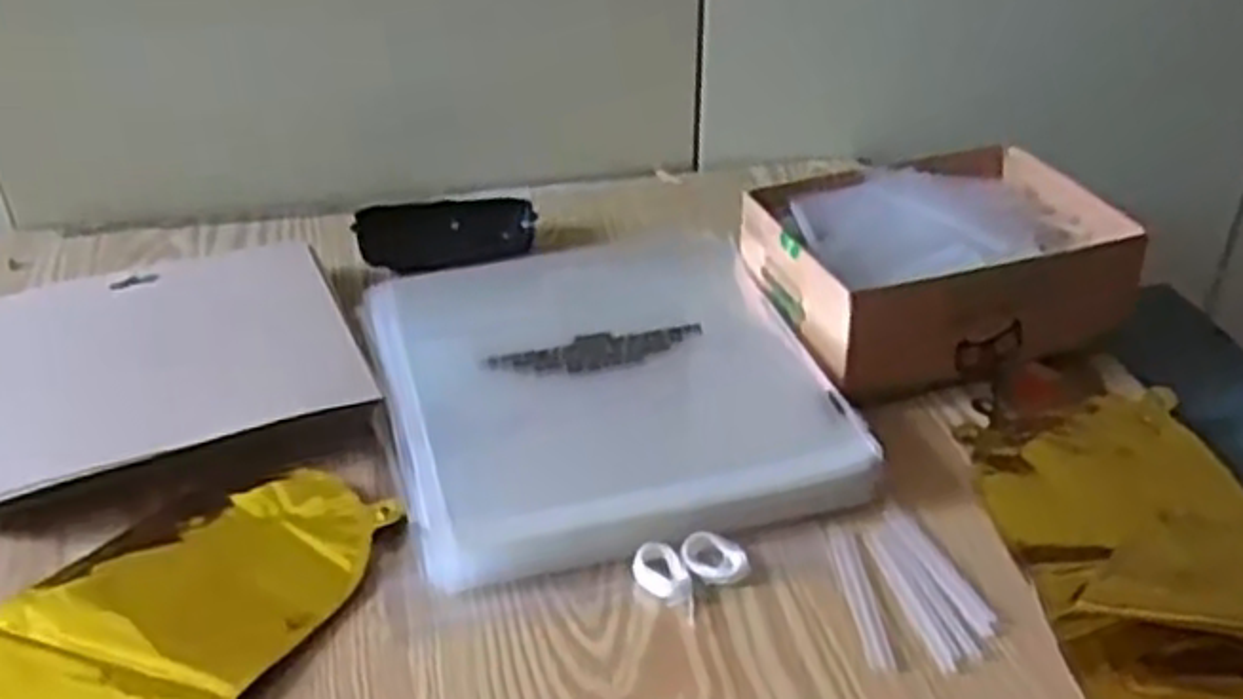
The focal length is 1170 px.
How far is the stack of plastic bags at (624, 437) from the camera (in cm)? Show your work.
Endpoints: (411, 519), (866, 424)
Actual size: about 23.8 cm
Apparent size = sqrt((866 - 411)^2 + (519 - 424)^2) = 465 px
Distance from the camera = focal length * actual size / apparent size = 1170 * 23.8 / 465 = 59.9 cm
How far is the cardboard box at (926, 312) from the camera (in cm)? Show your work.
Endpoints: (769, 297), (1142, 225)
Actual size: about 21.2 cm
Apparent size = sqrt((1142 - 769)^2 + (297 - 225)^2) = 380 px
Distance from the camera = focal length * actual size / apparent size = 1170 * 21.2 / 380 = 65.3 cm
